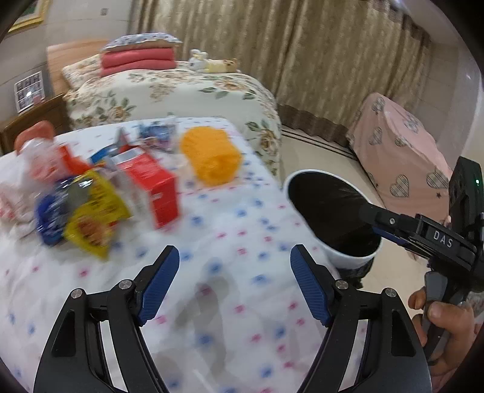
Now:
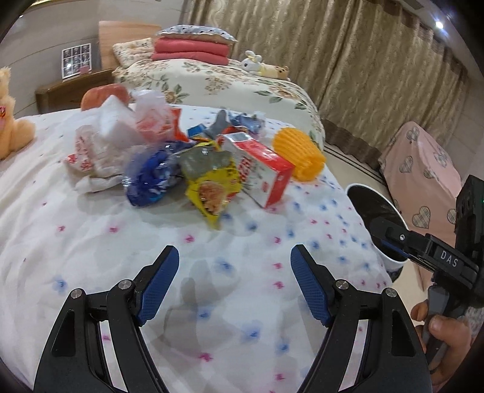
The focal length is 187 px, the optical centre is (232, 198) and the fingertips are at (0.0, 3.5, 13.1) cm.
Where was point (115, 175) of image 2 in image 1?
[31, 220]
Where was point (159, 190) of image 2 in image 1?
[53, 231]
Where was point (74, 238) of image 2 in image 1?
[15, 280]
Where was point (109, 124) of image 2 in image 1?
[20, 174]
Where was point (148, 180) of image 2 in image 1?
[42, 224]
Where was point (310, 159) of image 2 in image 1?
[217, 159]
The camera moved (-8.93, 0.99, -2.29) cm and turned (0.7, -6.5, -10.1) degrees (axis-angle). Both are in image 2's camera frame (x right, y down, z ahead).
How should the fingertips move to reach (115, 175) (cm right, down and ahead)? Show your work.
Same point in image 1: (31, 220)
Lens distortion: too large to triangulate
Depth by eye: about 15.8 cm
Right of the camera: about -11.6 cm
Down from the camera: about -2.3 cm
Offset = (right, down, depth) - fingertips = (-11.6, -2.3, 15.8) - (0.0, 3.5, 13.1) = (-11.6, -5.8, 2.7) cm
Between the fingers? no
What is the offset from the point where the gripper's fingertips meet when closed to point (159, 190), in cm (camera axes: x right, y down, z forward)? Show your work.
Same point in image 1: (53, 231)
Lens distortion: too large to triangulate
Depth by eye: about 14.8 cm
Right of the camera: about -6.1 cm
Down from the camera: about -0.7 cm
Offset = (right, down, depth) - fingertips = (-6.1, -0.7, 14.8) - (0.0, 3.5, 13.1) = (-6.1, -4.2, 1.7) cm
Between the fingers? no
